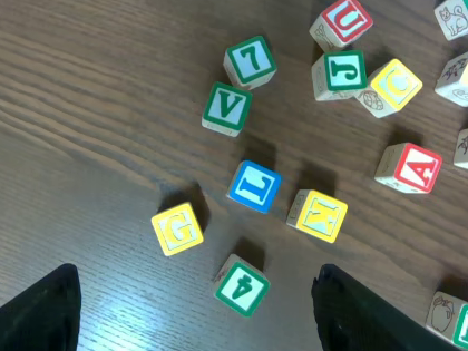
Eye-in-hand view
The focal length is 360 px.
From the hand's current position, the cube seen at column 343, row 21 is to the right.
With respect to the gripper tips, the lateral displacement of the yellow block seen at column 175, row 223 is 13 mm to the left.
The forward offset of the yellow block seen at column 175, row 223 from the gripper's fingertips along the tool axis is 141 mm.
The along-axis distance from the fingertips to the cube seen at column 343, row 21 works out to 219 mm.
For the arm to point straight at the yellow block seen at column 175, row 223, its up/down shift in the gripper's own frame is 84 mm down.
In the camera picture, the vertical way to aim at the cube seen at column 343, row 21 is up.
